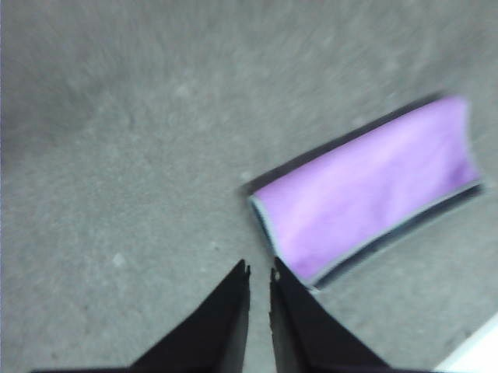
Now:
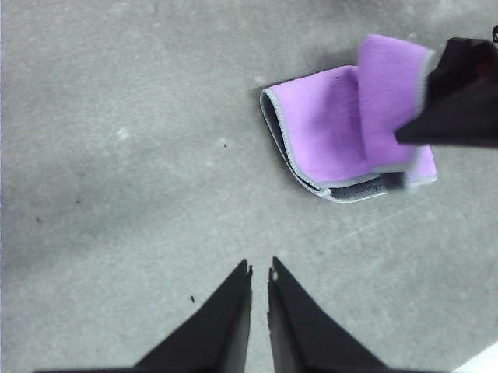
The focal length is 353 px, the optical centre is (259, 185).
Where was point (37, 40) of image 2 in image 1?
[11, 181]
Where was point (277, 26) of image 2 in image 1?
[258, 114]
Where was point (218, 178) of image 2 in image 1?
[213, 281]
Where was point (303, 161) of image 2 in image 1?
[290, 257]
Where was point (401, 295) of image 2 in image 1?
[371, 342]
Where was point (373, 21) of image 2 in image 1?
[353, 90]
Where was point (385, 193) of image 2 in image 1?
[361, 264]
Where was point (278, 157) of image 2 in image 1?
[266, 248]
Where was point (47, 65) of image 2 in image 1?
[29, 206]
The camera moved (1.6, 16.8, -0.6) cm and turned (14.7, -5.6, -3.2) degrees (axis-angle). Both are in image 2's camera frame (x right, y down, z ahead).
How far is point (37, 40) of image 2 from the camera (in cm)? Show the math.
Match in image 1: (11, 181)
Lens distortion: small
Corrected for the turn = (11, 181) rotated by (-14.7, 5.6, 3.2) degrees = (52, 258)
Disparity in y = 258 - 40 = 218 px
Pixels from centre = 258 - 185 = 73 px
Depth = (focal length * move down - pixels from centre * move ahead) / disparity = (353 * 16.8 - 73 * (-0.6)) / 218 = (5930.4 - (-43.8)) / 218 = 5974.2 / 218 = 27.4 cm
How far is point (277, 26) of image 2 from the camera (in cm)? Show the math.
Match in image 1: (258, 114)
Lens distortion: small
Corrected for the turn = (258, 114) rotated by (-14.7, 5.6, 3.2) degrees = (294, 206)
Disparity in y = 206 - 26 = 180 px
Pixels from centre = 206 - 185 = 21 px
Depth = (focal length * move down - pixels from centre * move ahead) / disparity = (353 * 16.8 - 21 * (-0.6)) / 180 = (5930.4 - (-12.6)) / 180 = 5943 / 180 = 33.0 cm
